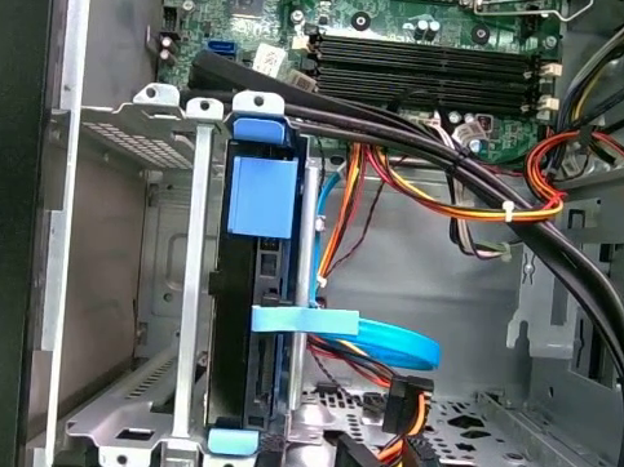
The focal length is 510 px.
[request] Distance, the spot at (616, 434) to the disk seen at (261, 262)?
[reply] About 0.184 m, straight-line.
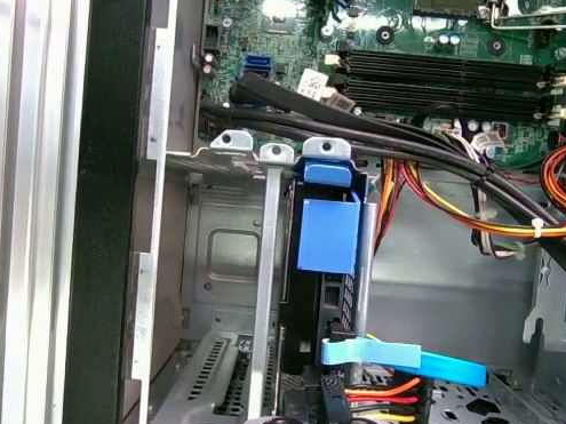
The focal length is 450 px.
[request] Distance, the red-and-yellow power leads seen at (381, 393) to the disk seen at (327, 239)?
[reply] About 0.064 m, straight-line.
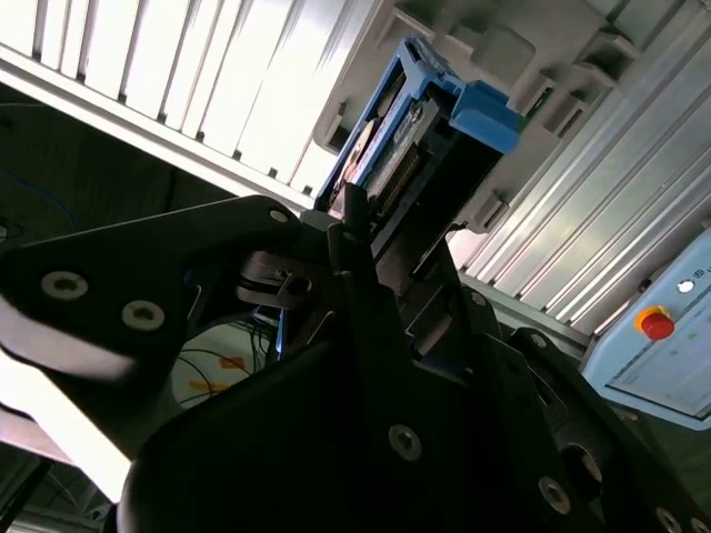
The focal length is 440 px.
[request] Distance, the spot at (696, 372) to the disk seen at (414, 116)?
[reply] About 0.585 m, straight-line.
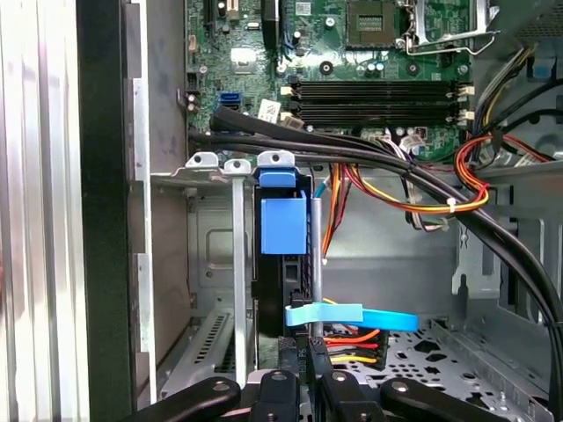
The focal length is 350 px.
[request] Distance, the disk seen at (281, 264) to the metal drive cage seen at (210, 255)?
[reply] About 0.163 m, straight-line.
